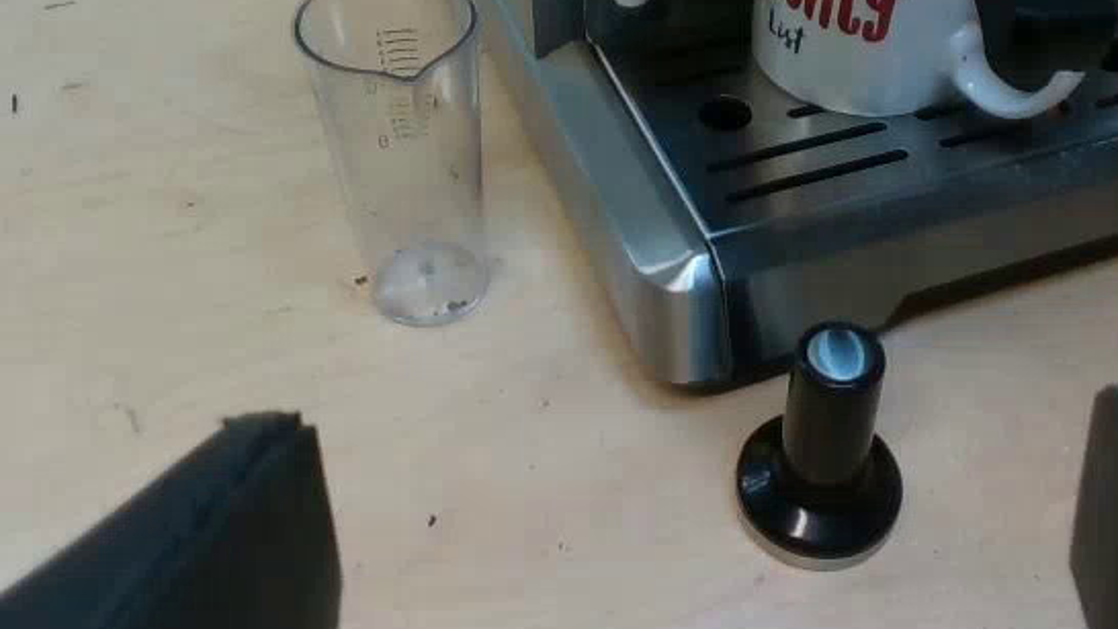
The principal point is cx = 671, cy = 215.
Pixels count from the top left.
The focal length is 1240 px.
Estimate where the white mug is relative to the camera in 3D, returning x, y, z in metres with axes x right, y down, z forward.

(0.062, -0.059, 0.396)

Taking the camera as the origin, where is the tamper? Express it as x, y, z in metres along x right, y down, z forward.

(0.041, 0.073, 0.352)

